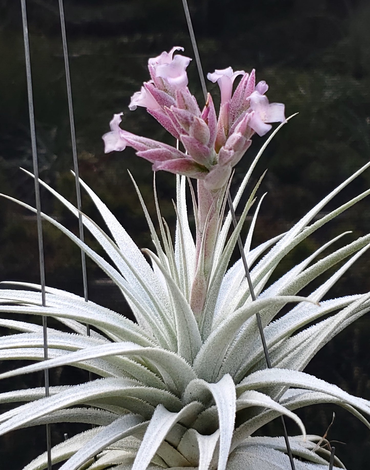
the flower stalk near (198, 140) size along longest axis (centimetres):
12.1
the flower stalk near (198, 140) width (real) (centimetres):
8.1
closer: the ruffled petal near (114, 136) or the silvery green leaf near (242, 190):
ruffled petal
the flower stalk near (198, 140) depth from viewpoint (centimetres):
31.0
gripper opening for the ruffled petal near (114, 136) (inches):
0.4
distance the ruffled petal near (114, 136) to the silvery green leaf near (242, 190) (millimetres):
89
